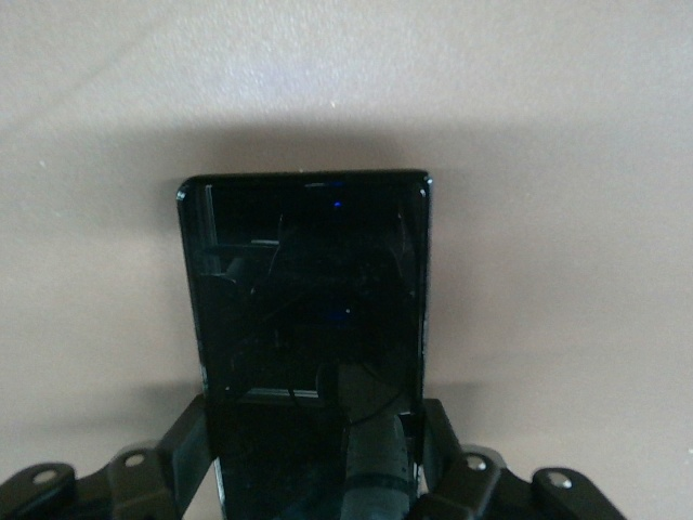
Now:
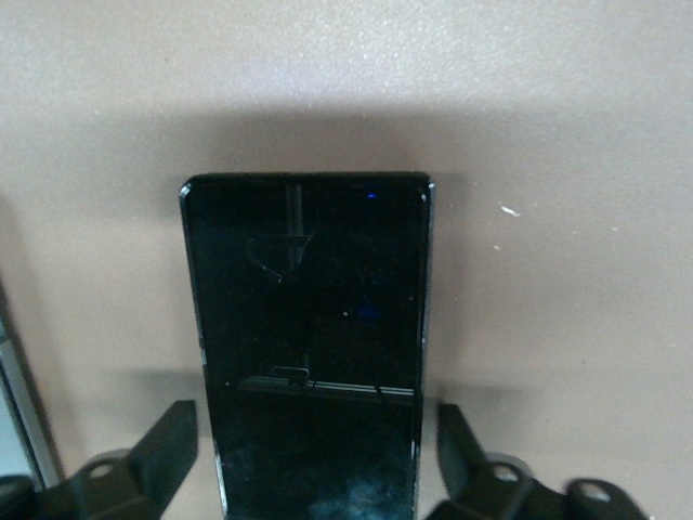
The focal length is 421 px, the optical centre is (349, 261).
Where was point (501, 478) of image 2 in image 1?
on the gripper
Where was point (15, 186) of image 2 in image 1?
out of view
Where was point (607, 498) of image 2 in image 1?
on the gripper
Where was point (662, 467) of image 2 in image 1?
out of view
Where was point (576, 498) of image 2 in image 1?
on the gripper
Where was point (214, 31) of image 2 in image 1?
out of view
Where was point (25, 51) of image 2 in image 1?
out of view
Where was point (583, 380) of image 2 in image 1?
out of view
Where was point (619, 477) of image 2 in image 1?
out of view
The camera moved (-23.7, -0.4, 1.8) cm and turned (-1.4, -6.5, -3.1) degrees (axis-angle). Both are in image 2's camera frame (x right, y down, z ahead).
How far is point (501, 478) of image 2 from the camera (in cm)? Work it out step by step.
Match in image 1: it moves with the camera, so can't triangulate
Estimated depth ≈ 10.3 cm
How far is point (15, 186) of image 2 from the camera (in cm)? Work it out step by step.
Match in image 1: out of view, so can't triangulate
Estimated depth ≈ 12.7 cm
